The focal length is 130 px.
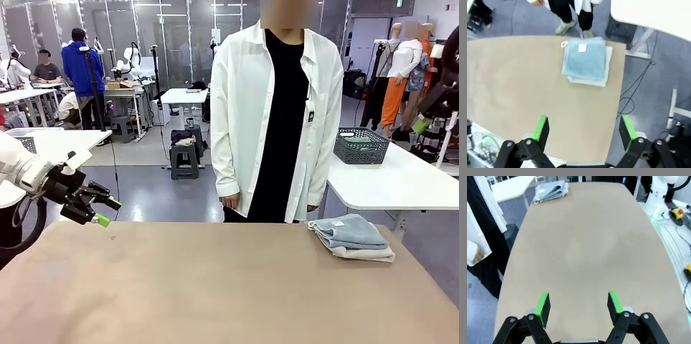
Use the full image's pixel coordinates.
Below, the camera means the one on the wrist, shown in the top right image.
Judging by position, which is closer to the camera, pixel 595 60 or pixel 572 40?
pixel 595 60

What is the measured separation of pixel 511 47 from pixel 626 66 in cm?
120.6

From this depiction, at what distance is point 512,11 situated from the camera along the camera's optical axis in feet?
5.368

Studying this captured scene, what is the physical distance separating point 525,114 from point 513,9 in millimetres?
1964

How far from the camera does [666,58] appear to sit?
1.319m

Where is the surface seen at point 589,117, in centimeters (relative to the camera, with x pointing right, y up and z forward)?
(4.3, -13.5, 54.8)

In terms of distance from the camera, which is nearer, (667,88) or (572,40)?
(572,40)

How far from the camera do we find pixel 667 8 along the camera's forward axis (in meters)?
0.500

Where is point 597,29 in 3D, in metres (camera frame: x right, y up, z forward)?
(0.220, 0.709, 1.441)

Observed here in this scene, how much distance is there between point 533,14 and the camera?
157.0 cm

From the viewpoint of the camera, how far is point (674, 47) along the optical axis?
1.300 meters

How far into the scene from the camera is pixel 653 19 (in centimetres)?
51.7

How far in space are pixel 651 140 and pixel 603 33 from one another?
4.807 feet

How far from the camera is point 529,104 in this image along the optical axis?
589mm

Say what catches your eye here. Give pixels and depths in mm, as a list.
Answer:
- towels (586, 61): 507 mm

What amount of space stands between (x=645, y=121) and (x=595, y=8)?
1.572 m

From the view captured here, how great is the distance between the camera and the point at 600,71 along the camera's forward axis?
1.624 feet

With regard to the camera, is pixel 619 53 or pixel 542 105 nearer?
pixel 619 53
